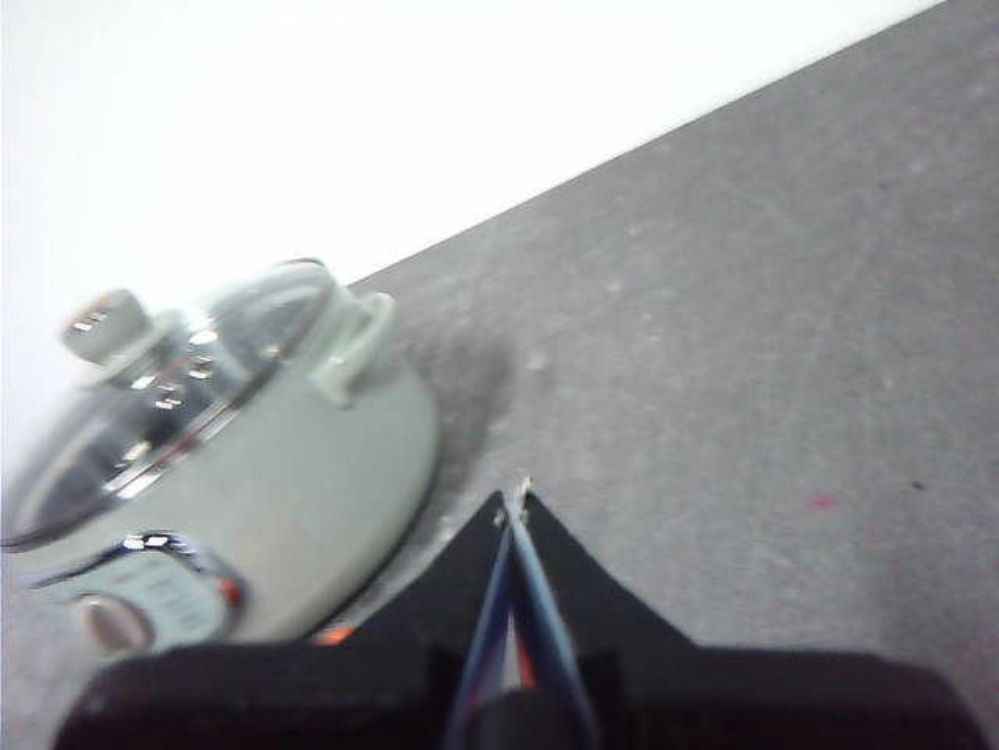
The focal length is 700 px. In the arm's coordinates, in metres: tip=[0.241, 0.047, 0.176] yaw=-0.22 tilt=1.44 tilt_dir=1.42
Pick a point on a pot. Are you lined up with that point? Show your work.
Pot: at (234, 483)
Where the gripper would land if lowered straight down: below the image
Error right in the image ≈ -0.169 m
Error up in the image ≈ 0.159 m
Image right, in the arm's axes = (cos(yaw), sin(yaw)) = (cos(-0.22), sin(-0.22)) = (0.976, -0.218)
Image up, in the arm's axes = (-sin(yaw), cos(yaw)) = (0.218, 0.976)
Move = error right × image right + error up × image up = -0.169 × (0.976, -0.218) + 0.159 × (0.218, 0.976) = (-0.130, 0.192) m
Target = tip + move = (0.241, 0.047) + (-0.130, 0.192) = (0.111, 0.239) m
Length of the move = √((-0.130)² + 0.192²) = 0.232 m
Lined up (within 0.02 m)? 0.232 ≥ 0.02, so no
